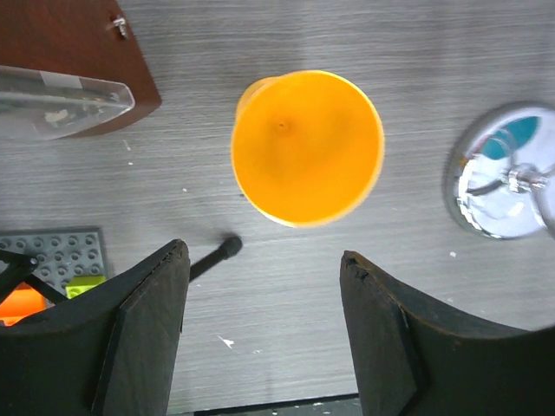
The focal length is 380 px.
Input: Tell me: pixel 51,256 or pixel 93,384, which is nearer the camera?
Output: pixel 93,384
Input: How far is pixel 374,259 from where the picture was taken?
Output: 42.2 cm
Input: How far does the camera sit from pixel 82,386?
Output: 6.4 cm
